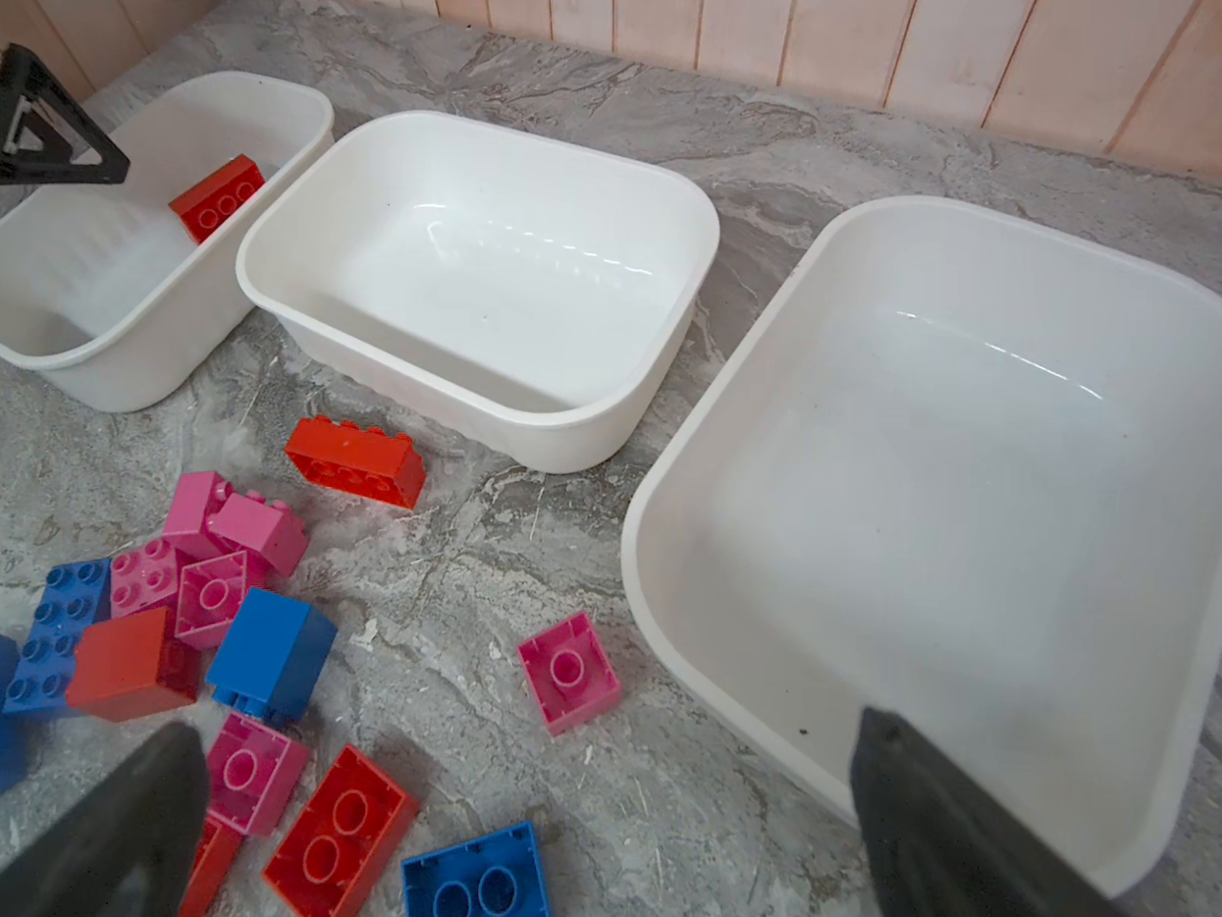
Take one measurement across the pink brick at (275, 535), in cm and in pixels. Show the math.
Actual size ≈ 4.3 cm
Opposite edges: (223, 506), (304, 551)
Size in the image = √((304 - 223)² + (551 - 506)²) = 93 px
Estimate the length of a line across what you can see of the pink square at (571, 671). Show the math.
Actual size ≈ 3.2 cm
Opposite edges: (533, 690), (606, 655)
Size in the image = √((606 - 533)² + (690 - 655)²) = 81 px
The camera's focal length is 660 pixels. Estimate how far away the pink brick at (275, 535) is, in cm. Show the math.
Distance = focal length × actual size / size in the image = 660 × 4.3 / 93 = 30.5 cm
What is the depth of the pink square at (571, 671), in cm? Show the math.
Distance = focal length × actual size / size in the image = 660 × 3.2 / 81 = 26.1 cm
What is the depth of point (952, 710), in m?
0.25
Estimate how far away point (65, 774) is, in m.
0.29
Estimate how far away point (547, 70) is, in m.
0.55
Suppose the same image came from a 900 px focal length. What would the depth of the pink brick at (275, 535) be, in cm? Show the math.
Distance = focal length × actual size / size in the image = 900 × 4.3 / 93 = 41.6 cm
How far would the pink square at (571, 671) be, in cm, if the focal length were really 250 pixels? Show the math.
Distance = focal length × actual size / size in the image = 250 × 3.2 / 81 = 9.9 cm
